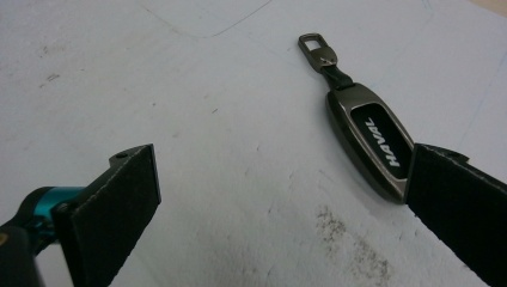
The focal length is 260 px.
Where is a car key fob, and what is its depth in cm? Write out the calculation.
Pixel: (373, 138)
Endpoints: (335, 130), (380, 100)
Size in pixels = sqrt((380 - 335)^2 + (130 - 100)^2) = 54 px
True size: about 3.7 cm
Distance = focal length * true size / size in pixels = 260 * 3.7 / 54 = 17.8 cm
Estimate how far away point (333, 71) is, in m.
0.199
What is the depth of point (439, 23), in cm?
24.6
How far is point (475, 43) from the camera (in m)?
0.234
